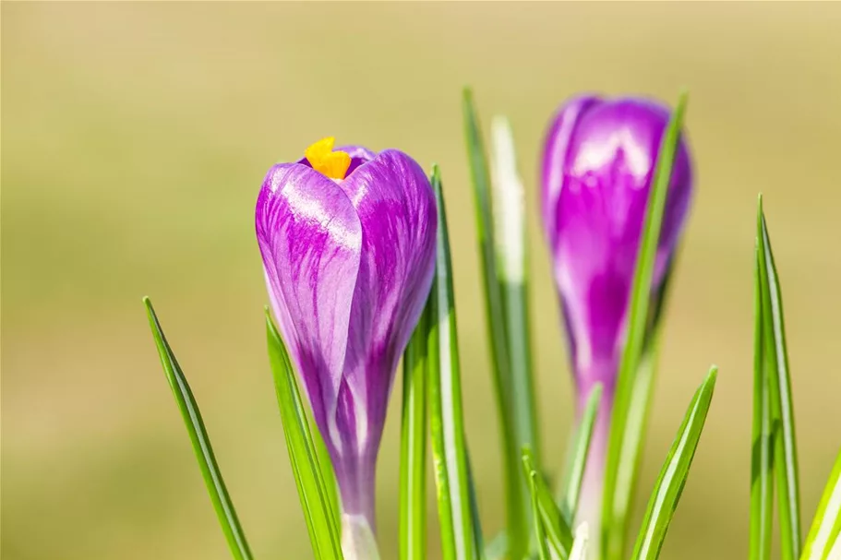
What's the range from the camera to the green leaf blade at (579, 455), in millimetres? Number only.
207
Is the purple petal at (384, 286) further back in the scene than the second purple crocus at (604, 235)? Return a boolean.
false
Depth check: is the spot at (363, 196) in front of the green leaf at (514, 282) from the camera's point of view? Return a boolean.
true
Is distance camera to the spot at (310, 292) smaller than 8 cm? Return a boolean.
false
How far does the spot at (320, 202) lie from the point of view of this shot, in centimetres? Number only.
16.9
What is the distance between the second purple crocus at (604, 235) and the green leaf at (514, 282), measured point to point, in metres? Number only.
0.025
